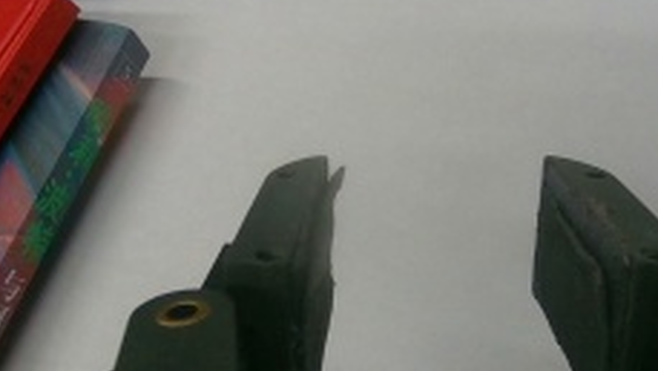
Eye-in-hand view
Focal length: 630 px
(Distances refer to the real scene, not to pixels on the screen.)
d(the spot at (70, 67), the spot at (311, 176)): 15.9 centimeters.
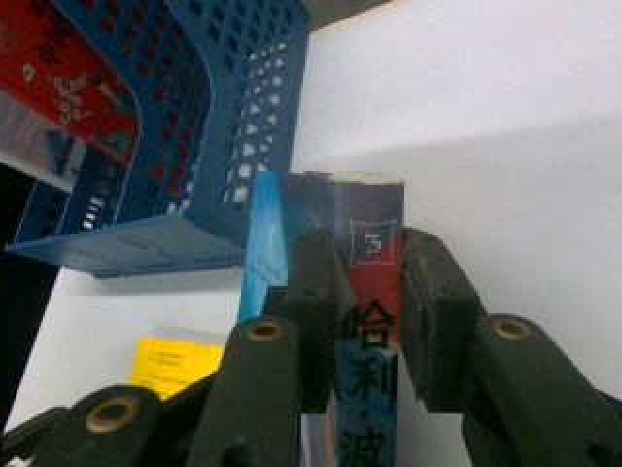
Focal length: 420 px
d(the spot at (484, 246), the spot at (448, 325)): 19.0 centimeters.
